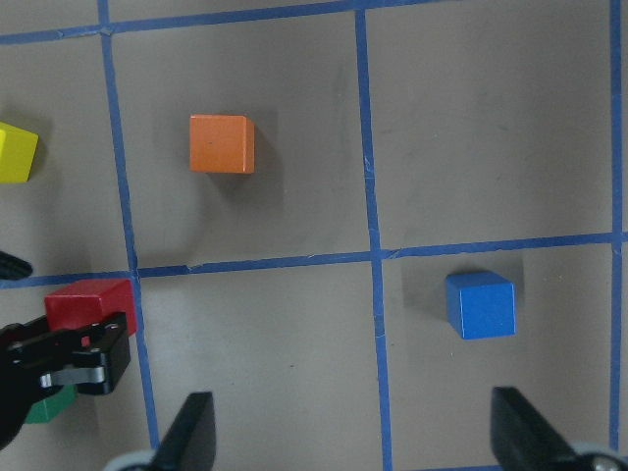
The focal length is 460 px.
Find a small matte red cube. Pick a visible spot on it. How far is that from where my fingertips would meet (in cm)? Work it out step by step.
Where the fingertips would meet: at (349, 399), depth: about 16.0 cm
Small matte red cube: at (88, 301), depth: about 35.1 cm
Forward = object depth - fingertip depth = 35.1 - 16.0 = 19.1 cm
Right of the fingertips: about -18.7 cm
Down from the fingertips: about -0.7 cm
Total distance = sqrt(forward^2 + right^2 + down^2) = sqrt(19.1^2 + (-18.7)^2 + (-0.7)^2) = 26.7 cm
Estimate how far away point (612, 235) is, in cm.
44.6
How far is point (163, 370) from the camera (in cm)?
47.6
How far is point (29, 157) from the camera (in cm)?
44.2
